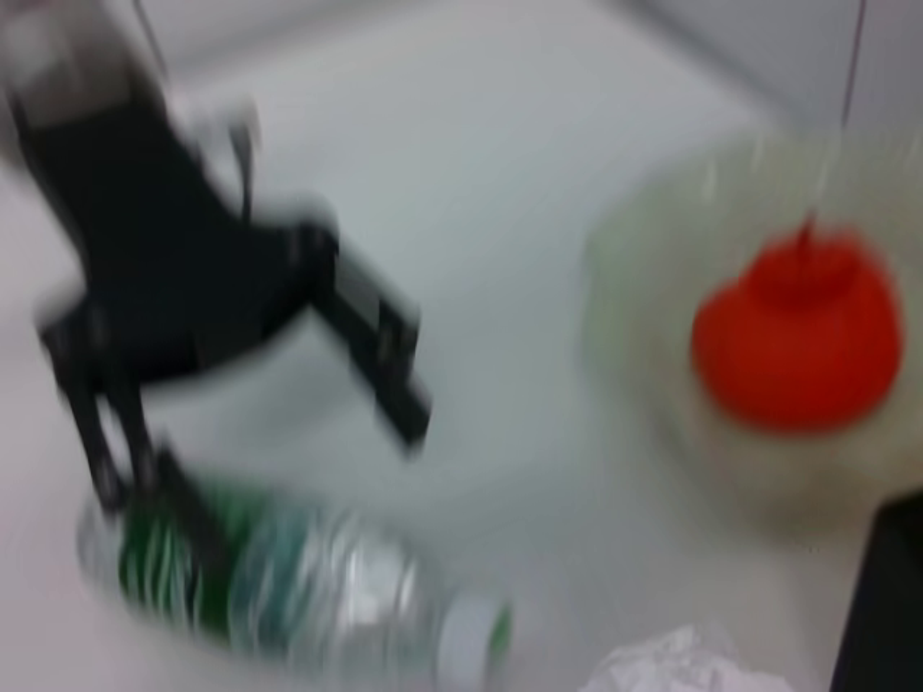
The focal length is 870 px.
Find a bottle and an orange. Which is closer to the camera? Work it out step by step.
Bottle: at (289, 591), depth ≈ 32.4 cm
Orange: at (793, 332), depth ≈ 36.1 cm
Depths: 32.4 < 36.1
Closer to the camera: bottle
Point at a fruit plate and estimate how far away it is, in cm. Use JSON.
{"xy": [633, 289], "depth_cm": 42.5}
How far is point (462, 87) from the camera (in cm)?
65.5
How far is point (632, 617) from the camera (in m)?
0.35
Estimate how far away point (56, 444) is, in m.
0.47
